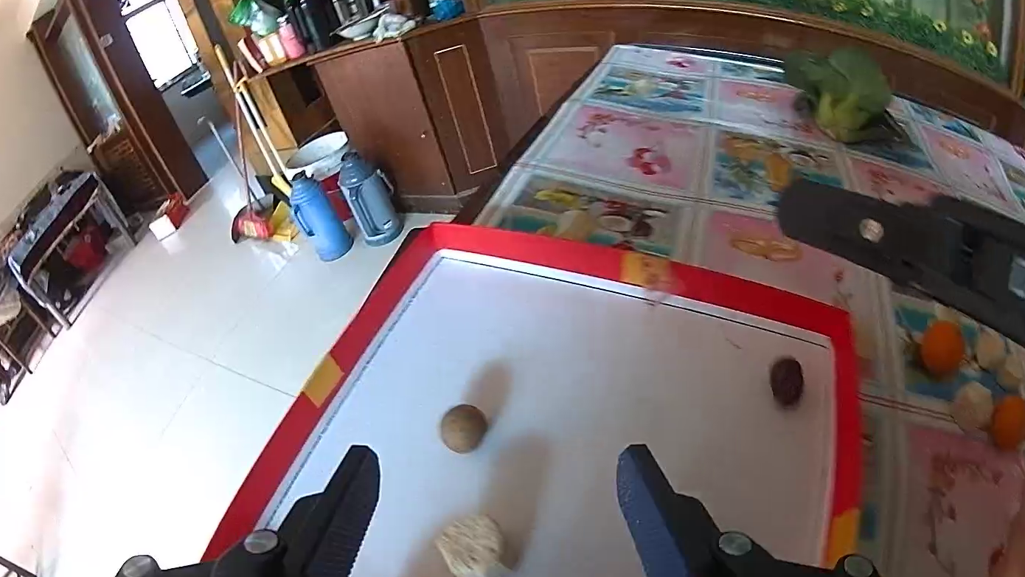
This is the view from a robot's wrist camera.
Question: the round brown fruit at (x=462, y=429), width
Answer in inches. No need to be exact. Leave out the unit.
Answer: 1

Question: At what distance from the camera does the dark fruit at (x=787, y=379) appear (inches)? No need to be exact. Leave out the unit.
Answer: 7

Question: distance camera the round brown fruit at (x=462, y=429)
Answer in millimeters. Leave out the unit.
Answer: 194

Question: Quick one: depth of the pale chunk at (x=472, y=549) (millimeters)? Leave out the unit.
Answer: 151

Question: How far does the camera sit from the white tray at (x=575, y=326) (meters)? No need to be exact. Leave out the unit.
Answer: 0.24

